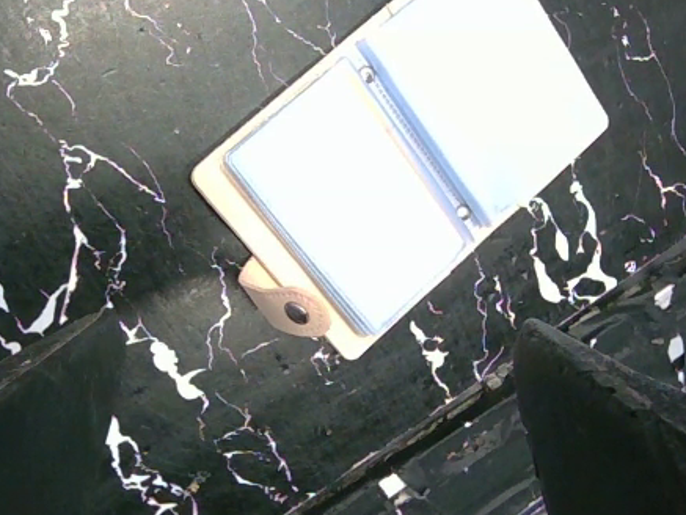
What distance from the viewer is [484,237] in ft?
0.966

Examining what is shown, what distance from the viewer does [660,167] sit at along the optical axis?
1.073ft

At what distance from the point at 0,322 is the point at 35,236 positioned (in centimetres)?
3.4

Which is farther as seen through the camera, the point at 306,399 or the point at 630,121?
the point at 630,121

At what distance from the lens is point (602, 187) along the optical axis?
0.317 m

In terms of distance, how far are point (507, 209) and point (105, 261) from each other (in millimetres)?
165

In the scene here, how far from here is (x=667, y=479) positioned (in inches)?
3.31

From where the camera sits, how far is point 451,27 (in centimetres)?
27.0

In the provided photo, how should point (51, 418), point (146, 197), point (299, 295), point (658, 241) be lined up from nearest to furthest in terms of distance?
point (51, 418), point (146, 197), point (299, 295), point (658, 241)

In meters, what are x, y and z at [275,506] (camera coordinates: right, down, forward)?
(-0.029, 0.106, 0.292)

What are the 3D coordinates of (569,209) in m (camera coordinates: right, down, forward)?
(0.103, -0.022, 0.314)

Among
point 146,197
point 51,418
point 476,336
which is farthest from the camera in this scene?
point 476,336

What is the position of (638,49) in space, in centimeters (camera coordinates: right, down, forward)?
(13.4, -9.5, 31.0)

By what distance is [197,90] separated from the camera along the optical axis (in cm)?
24.7

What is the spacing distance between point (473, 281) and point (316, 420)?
9.1 cm

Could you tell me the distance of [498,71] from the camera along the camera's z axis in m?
0.279

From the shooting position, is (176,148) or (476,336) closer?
(176,148)

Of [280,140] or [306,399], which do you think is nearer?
[280,140]

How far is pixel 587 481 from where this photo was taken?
0.357ft

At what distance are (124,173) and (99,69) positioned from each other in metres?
0.037

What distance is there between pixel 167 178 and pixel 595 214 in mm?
196

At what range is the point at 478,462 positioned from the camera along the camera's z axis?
32.6 cm
